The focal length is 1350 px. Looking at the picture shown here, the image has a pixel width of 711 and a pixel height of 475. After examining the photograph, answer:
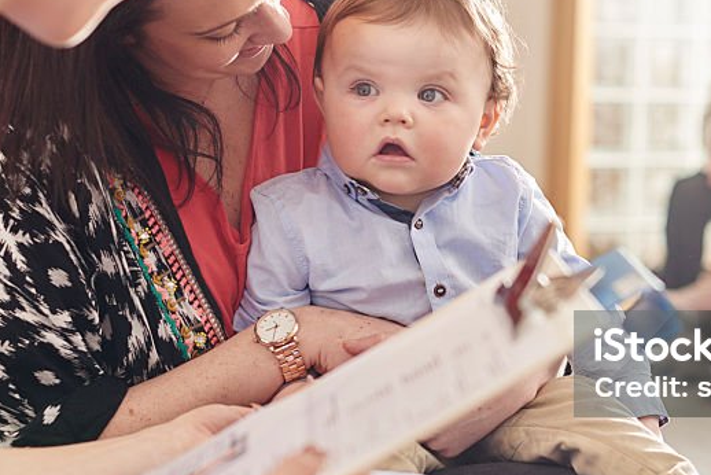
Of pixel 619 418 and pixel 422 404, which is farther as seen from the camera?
pixel 619 418

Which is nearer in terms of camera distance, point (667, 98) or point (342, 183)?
point (342, 183)

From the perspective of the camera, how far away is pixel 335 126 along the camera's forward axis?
62.0 inches

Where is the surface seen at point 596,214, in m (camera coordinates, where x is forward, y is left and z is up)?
(5.96, -1.07, 0.10)

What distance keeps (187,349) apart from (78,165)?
23cm

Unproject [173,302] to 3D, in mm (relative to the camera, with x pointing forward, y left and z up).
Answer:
(1468, 194, -70)

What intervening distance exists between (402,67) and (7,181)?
1.50 ft

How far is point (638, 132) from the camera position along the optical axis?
5.99 metres

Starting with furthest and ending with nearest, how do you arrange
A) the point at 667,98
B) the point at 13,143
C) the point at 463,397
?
the point at 667,98 → the point at 13,143 → the point at 463,397

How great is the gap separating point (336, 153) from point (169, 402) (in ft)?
1.21

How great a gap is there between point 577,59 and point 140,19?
4570 mm

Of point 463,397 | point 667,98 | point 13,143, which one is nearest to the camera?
point 463,397

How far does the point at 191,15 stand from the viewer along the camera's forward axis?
55.4 inches

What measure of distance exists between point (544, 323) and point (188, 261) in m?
0.75

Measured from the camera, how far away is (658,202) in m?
6.08

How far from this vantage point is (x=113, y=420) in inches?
54.7

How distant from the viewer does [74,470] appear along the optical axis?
1209 millimetres

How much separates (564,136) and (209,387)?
182 inches

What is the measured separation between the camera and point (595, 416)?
1486 millimetres

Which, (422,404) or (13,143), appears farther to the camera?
(13,143)

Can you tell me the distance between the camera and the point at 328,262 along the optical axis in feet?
5.13

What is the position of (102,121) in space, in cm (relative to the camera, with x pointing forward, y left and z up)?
(143, 26, 12)

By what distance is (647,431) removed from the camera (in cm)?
147
